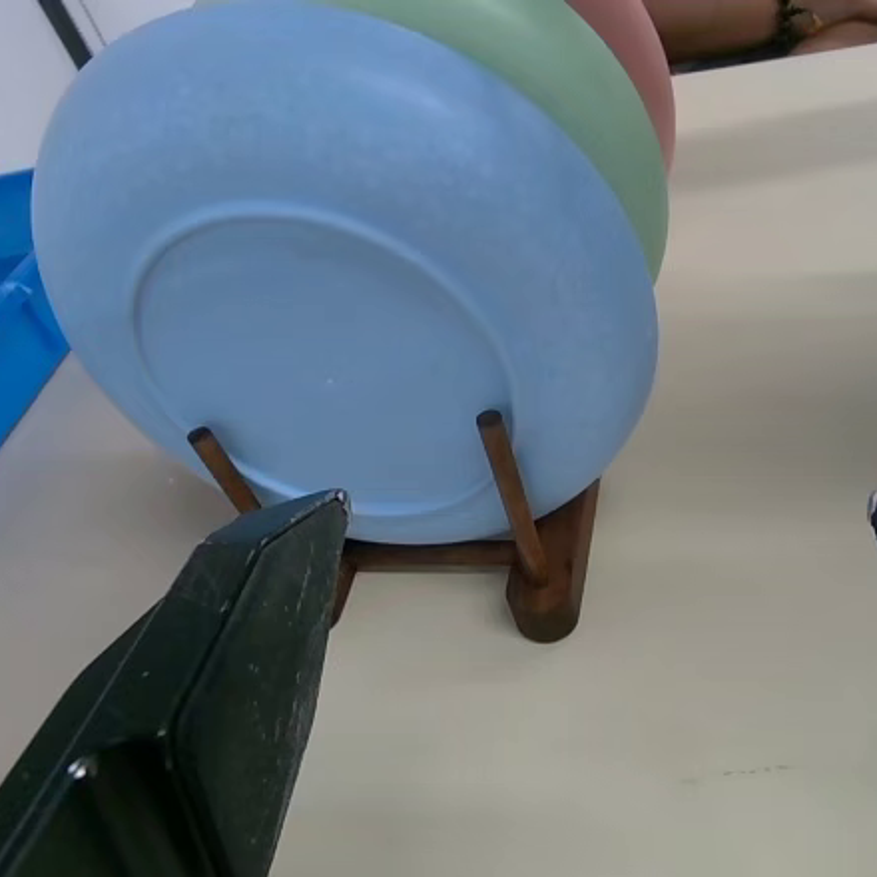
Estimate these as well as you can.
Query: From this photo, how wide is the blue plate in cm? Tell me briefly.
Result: Around 16.8 centimeters, I'd say.
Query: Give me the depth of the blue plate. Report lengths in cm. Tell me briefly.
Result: Depth: 18.4 centimeters.
